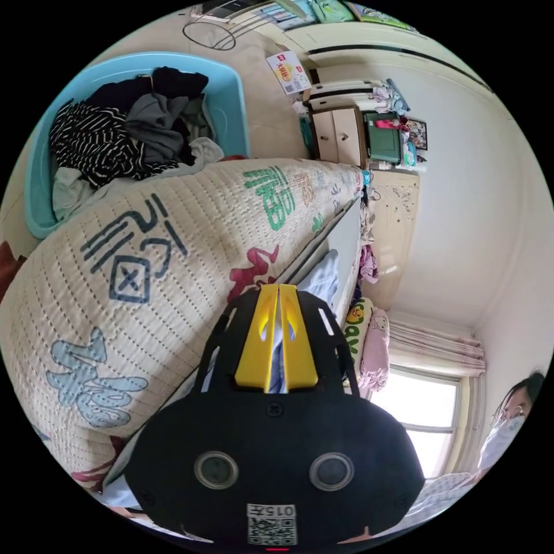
Depth of the spot at (x=306, y=259) from the viewer, in inches? Round it.
=> 14
does the camera sit more than 40 inches from the spot at (x=384, y=193)
=> yes
Camera distance of the spot at (x=176, y=339), in inches? Round it.
=> 5
quick q: the spot at (x=404, y=385) under 200 inches from the cam?
=> yes
Are the camera and the spot at (x=266, y=163) separated by more than 17 inches?
=> no
How far back from the lens is the spot at (x=390, y=383), in inches? Round it.
=> 72
the depth at the spot at (x=218, y=289), in inches? Round it.
=> 7
How far from the spot at (x=390, y=383) is the spot at (x=218, y=289), in inches? Round it.
=> 114
